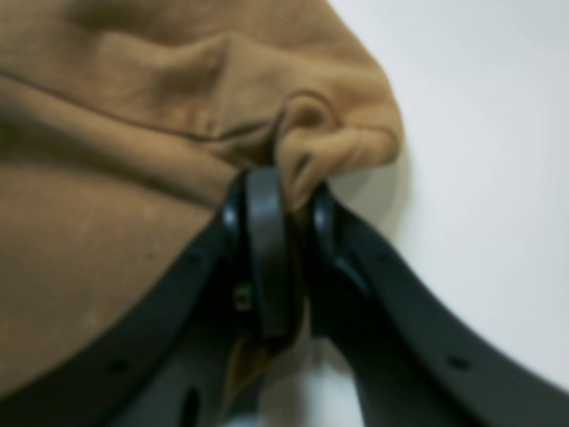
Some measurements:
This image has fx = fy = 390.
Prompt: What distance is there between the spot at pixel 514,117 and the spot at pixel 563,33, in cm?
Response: 3.1

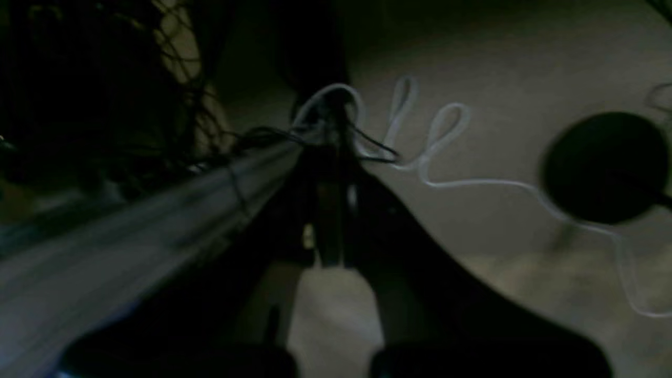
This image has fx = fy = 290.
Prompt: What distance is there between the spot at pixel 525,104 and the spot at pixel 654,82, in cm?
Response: 7.8

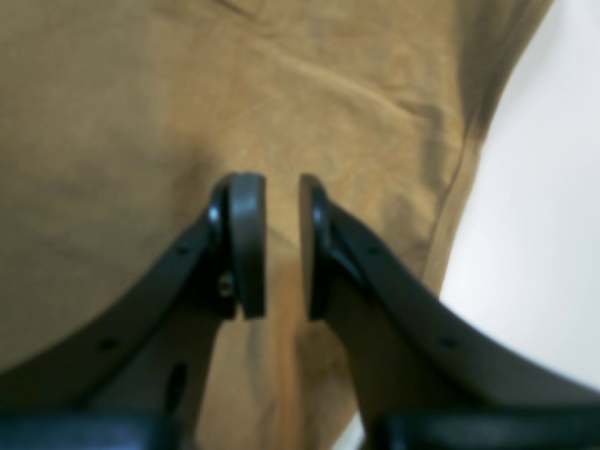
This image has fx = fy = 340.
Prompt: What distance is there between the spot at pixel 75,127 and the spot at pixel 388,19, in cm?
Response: 15.3

